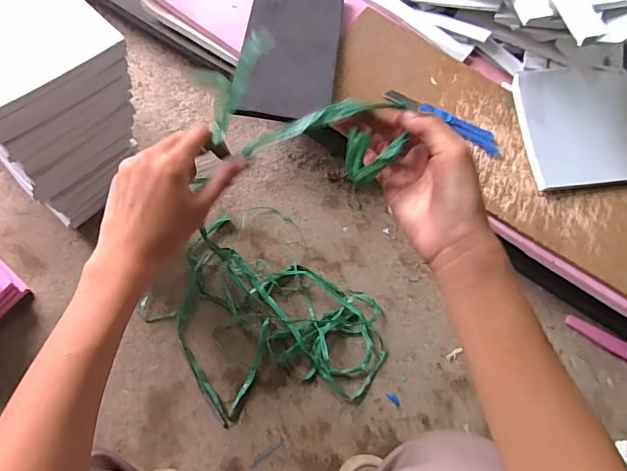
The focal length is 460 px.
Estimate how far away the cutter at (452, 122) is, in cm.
71.2
